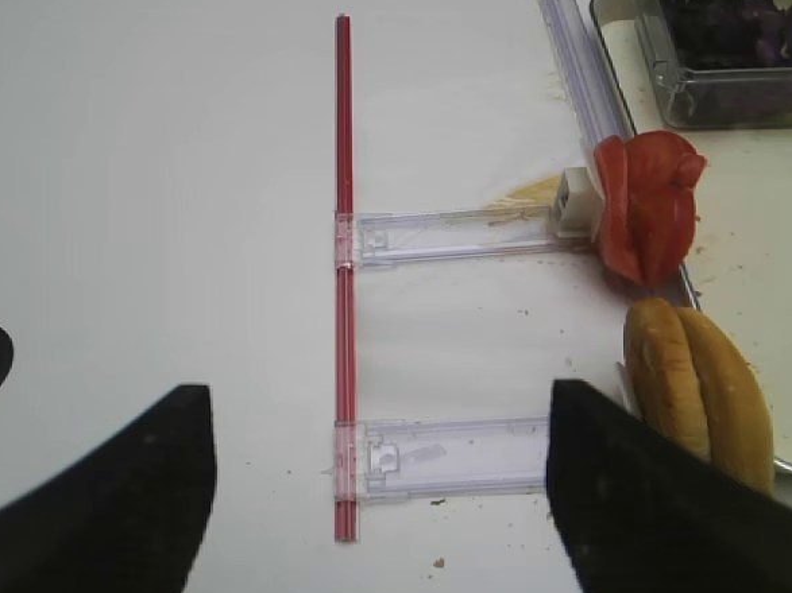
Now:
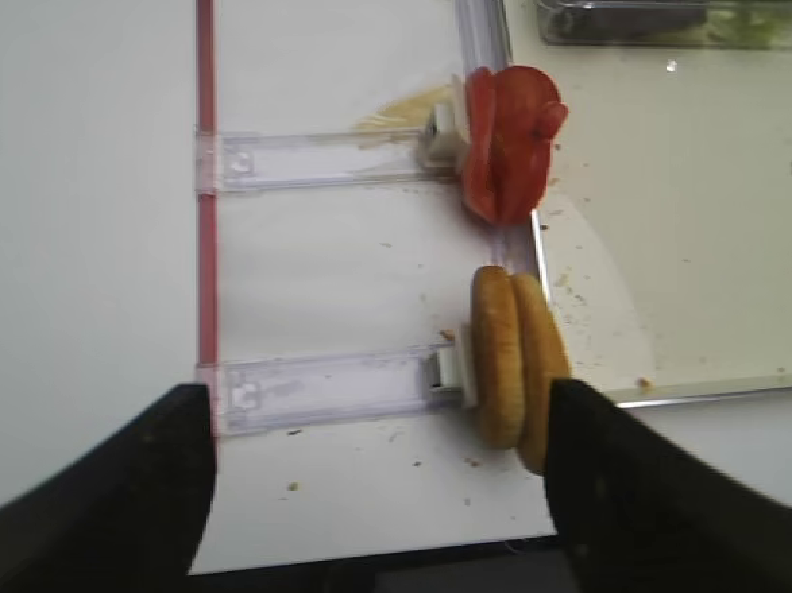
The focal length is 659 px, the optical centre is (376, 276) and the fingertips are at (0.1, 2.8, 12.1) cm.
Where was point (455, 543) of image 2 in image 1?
out of view
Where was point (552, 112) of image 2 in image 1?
[689, 163]
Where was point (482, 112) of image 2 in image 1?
[615, 169]
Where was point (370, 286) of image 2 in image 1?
[510, 350]
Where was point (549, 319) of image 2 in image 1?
[722, 335]
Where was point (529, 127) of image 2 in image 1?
[666, 179]
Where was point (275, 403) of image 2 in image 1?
[416, 469]
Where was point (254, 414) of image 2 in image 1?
[393, 479]
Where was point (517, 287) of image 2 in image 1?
[679, 311]
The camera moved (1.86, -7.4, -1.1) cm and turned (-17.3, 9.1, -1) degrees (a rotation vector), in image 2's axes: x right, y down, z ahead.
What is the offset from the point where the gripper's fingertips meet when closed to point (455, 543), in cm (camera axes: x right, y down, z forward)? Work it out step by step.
In image 1: out of view, so can't triangulate
Depth by eye ≈ 34.3 cm
Right of the camera = (x − centre x) × depth / focal length = (455 − 376) × 34.3 / 659 = 4.1 cm
Down from the camera = (y − centre y) × depth / focal length = (543 − 276) × 34.3 / 659 = 13.9 cm
From the fingertips = (right, down, depth) − fingertips = (4.1, 13.9, 34.3) − (0.1, 2.8, 12.1) = (4.0, 11.1, 22.2) cm
Between the fingers? no
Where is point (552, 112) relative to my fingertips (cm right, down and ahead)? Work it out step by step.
In image 1: (689, 163)
Lens distortion: small
Corrected for the turn = (689, 163) rotated by (17.3, -9.1, 1) degrees = (596, -40)
Shift in y = -40 − 112 = -152 px
Pixels from centre = -40 − 276 = -316 px
Depth = (focal length × move down − pixels from centre × move ahead) / shift = (659 × (-7.4) − (-316) × (-1.1)) / (-152) = (-4876.6 − 347.6) / (-152) = -5224.2 / (-152) = 34.4 cm
Right of the camera = (x − centre x) × depth / focal length = (552 − 376) × 34.4 / 659 = 9.2 cm
Down from the camera = (y − centre y) × depth / focal length = (112 − 276) × 34.4 / 659 = -8.6 cm
From the fingertips = (right, down, depth) − fingertips = (9.2, -8.6, 34.4) − (0.1, 2.8, 12.1) = (9.1, -11.4, 22.3) cm
Between the fingers? no
